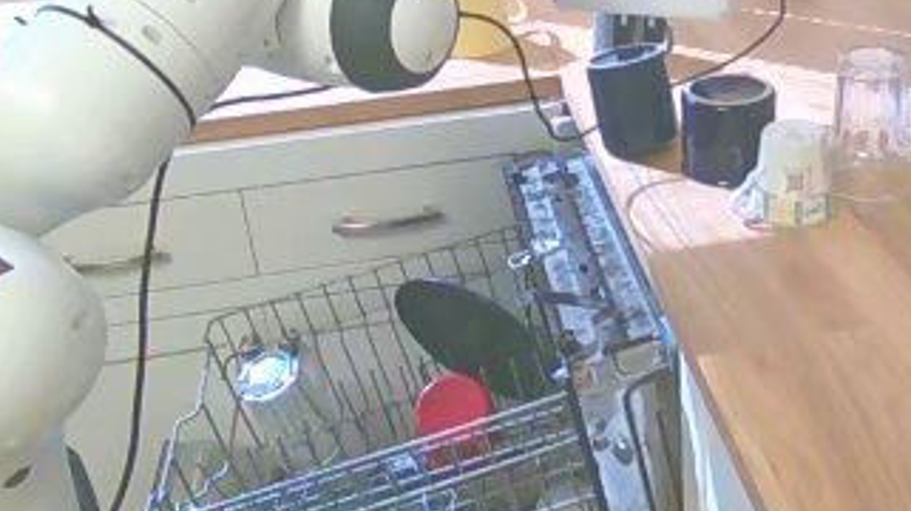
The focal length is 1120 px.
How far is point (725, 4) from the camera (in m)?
1.160
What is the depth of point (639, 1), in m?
1.192
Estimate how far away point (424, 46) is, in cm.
75.5
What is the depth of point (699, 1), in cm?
117.0
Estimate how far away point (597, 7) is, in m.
1.210
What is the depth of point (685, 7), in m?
1.177
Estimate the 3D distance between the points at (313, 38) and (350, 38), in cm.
3.3
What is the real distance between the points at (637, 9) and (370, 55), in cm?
50.3
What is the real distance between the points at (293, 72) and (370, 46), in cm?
8.7
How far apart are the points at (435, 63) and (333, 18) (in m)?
0.079
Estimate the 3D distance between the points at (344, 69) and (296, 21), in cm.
4.6
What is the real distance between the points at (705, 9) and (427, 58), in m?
0.472
